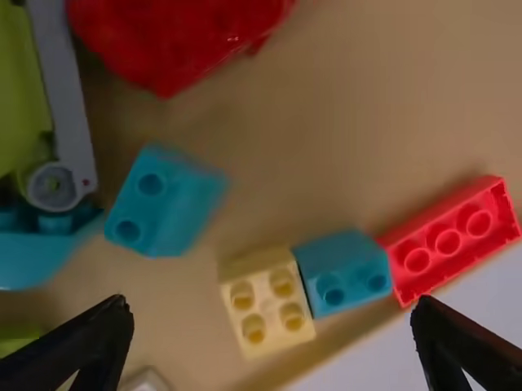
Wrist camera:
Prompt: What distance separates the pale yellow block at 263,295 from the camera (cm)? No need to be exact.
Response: Looking through the camera, the pale yellow block at 263,295 is about 13 centimeters away.

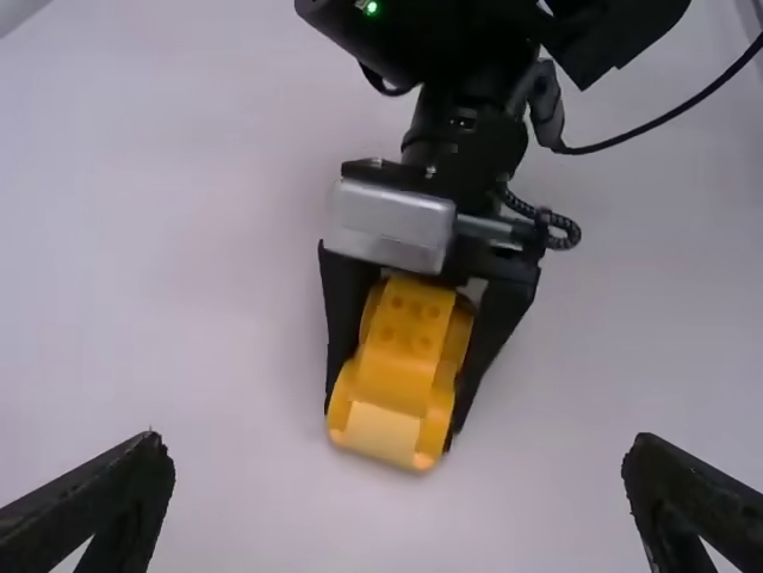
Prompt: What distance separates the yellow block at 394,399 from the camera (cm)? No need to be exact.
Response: Looking through the camera, the yellow block at 394,399 is about 21 centimeters away.

